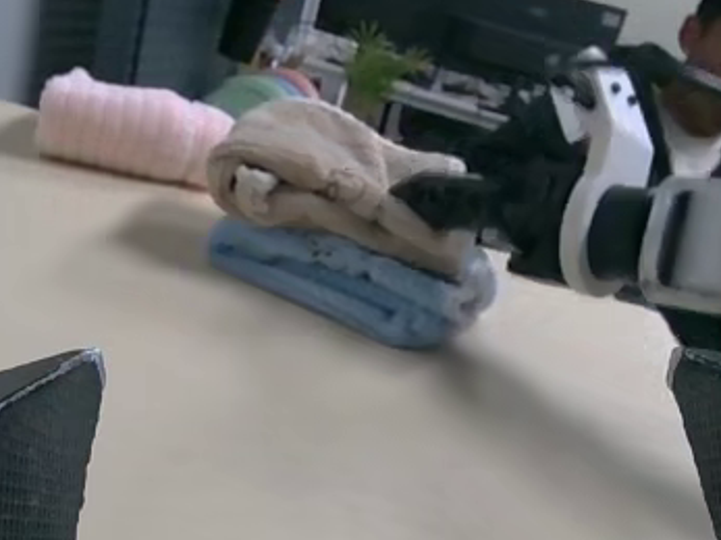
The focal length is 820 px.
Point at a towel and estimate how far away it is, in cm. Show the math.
Pixel: (397, 304)
Edges: (227, 273), (492, 303)
Apparent span = √((492 - 227)² + (303 - 273)²) = 267 px
Actual span ≈ 14.7 cm
Distance = focal length · actual span / apparent span = 820 · 14.7 / 267 = 45.1 cm
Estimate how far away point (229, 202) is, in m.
0.445
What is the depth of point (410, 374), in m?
0.388
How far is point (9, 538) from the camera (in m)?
0.073
